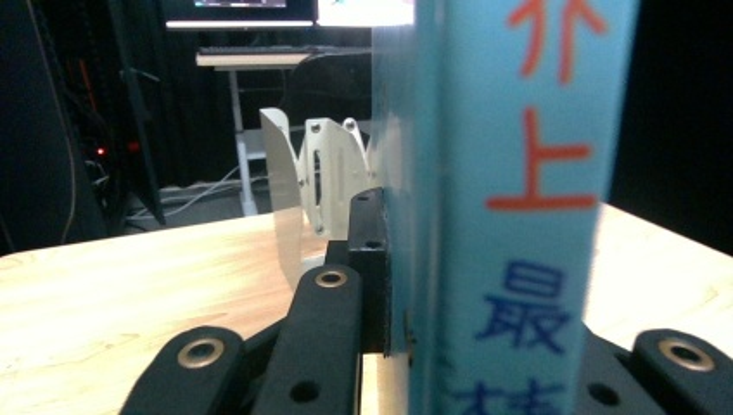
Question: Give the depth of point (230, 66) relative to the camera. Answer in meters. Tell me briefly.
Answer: The camera sees point (230, 66) at a depth of 1.320 meters.

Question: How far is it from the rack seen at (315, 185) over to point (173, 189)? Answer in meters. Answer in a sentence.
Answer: In the real scene, the rack seen at (315, 185) and point (173, 189) are separated by 1.859 meters, point to point.

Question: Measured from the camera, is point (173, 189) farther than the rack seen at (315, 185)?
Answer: Yes.

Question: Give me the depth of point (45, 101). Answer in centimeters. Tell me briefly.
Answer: The range from the camera to point (45, 101) is 105.0 centimeters.

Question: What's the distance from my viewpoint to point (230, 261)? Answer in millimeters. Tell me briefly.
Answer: Point (230, 261) sits 421 millimeters from the camera.

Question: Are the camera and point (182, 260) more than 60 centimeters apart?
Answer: No.

